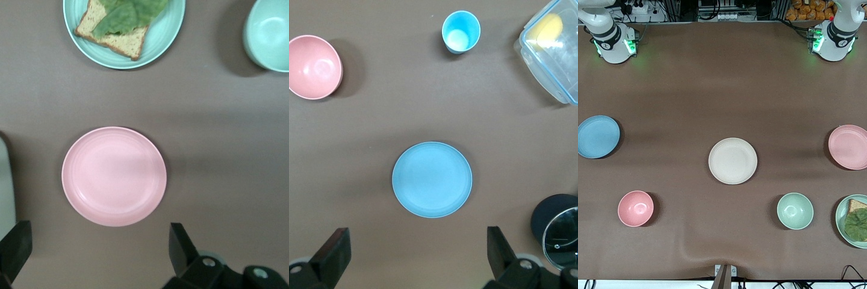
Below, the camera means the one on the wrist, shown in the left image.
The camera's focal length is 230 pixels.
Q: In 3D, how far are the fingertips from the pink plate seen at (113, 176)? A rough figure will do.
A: About 12 inches.
